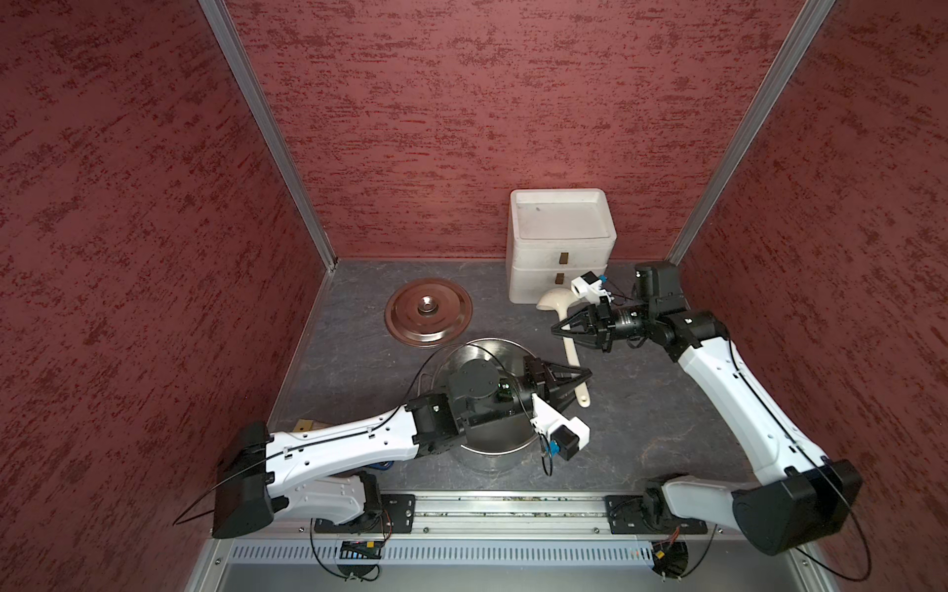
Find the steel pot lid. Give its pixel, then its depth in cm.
(423, 313), 108.0 cm
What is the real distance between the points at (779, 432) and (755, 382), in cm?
6.6
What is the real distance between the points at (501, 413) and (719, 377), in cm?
30.2
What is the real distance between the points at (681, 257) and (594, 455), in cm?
76.2
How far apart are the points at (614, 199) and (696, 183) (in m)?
0.232
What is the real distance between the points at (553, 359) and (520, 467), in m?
0.301
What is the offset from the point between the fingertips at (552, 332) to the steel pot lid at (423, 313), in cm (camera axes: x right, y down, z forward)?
-30.8, -1.2, 43.3
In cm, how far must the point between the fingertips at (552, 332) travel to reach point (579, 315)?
5.6
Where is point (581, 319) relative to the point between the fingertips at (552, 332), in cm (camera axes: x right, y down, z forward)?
5.5, -2.2, 0.9
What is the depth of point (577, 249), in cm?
95.0
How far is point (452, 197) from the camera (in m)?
1.074
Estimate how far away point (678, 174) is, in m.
1.020
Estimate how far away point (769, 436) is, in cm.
42.3
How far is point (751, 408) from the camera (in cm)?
44.3
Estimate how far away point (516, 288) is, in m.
1.072
